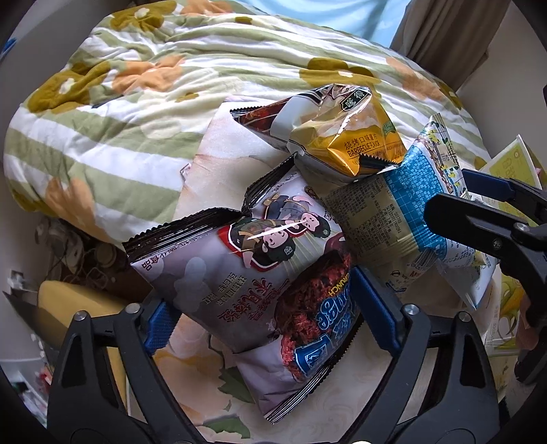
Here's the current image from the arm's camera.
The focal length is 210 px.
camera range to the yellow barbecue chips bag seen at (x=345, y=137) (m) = 0.100
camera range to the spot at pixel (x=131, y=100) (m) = 0.422
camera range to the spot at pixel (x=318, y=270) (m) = 0.085
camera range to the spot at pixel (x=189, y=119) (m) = 0.429
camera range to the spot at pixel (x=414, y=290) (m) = 0.154
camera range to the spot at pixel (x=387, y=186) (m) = 0.102
